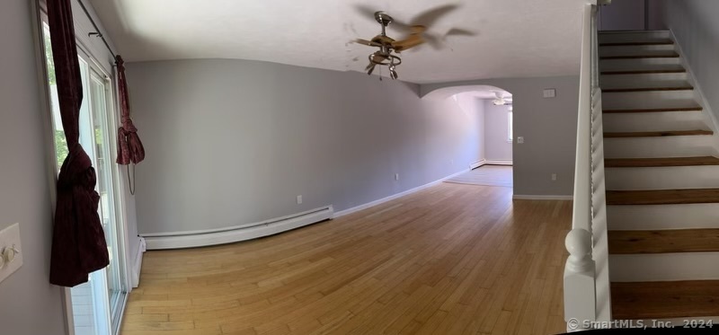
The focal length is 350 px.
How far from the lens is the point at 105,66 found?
2.69 m

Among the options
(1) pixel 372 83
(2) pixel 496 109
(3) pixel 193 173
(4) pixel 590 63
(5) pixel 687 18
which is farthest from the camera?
(2) pixel 496 109

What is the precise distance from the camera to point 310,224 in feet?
16.1

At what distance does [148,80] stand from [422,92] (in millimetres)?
5181

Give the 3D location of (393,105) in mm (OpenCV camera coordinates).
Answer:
(634, -1166, 6605)

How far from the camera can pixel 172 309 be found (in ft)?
8.63

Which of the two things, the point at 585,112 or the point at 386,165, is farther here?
the point at 386,165

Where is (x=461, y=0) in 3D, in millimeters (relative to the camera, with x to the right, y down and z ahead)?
(768, -1259, 2645)

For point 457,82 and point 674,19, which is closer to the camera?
point 674,19

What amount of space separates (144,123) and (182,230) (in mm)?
1285

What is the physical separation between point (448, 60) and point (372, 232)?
2.53m

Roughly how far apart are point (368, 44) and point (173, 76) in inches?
92.9

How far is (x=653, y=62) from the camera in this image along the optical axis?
10.2 ft

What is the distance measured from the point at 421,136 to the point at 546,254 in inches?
175

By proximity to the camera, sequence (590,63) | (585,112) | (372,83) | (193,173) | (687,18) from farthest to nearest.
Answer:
(372,83), (193,173), (687,18), (590,63), (585,112)

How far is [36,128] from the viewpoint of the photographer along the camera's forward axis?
3.69 feet

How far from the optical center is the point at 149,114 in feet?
12.9

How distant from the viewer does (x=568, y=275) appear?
3.68ft

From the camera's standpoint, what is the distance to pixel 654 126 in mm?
2549

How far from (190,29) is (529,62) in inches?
170

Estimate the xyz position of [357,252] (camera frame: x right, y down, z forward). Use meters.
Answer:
(-0.02, 0.91, 3.76)

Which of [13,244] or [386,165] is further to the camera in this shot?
[386,165]

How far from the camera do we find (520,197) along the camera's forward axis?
6438mm
